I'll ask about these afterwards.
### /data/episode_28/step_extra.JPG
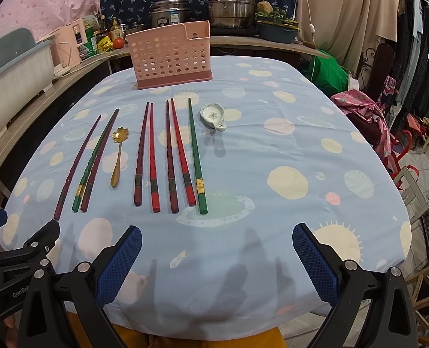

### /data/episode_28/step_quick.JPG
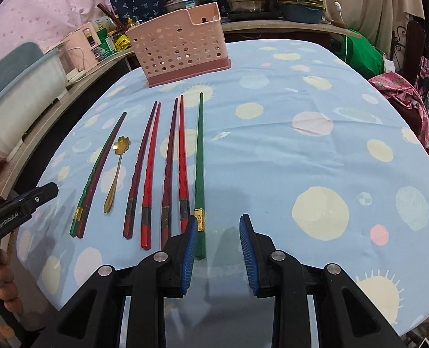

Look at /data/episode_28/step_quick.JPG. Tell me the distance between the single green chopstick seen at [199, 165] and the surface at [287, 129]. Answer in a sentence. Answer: In the real scene, the single green chopstick seen at [199, 165] and the surface at [287, 129] are separated by 102 millimeters, point to point.
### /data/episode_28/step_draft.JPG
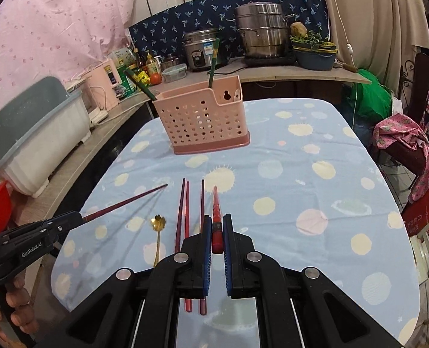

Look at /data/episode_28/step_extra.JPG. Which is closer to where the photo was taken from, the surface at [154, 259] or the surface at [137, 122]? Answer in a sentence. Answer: In the comparison between the surface at [154, 259] and the surface at [137, 122], the closer to the camera is the surface at [154, 259].
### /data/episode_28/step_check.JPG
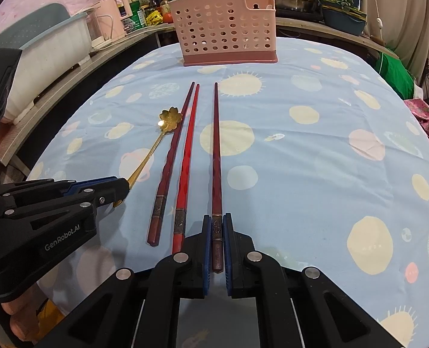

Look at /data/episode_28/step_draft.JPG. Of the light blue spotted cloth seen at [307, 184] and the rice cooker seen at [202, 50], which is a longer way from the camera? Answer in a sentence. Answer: Of the light blue spotted cloth seen at [307, 184] and the rice cooker seen at [202, 50], the one with the larger depth is the rice cooker.
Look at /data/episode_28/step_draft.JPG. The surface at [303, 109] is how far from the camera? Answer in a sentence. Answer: The photo places the surface at [303, 109] at a depth of 481 millimeters.
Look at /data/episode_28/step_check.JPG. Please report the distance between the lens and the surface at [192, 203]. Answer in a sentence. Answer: The distance between the lens and the surface at [192, 203] is 141 millimeters.
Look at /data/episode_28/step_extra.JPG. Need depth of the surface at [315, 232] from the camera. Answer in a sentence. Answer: The distance between the lens and the surface at [315, 232] is 155 millimeters.
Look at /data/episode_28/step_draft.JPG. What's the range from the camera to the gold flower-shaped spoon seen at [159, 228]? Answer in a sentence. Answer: The distance from the camera to the gold flower-shaped spoon seen at [159, 228] is 296 millimeters.
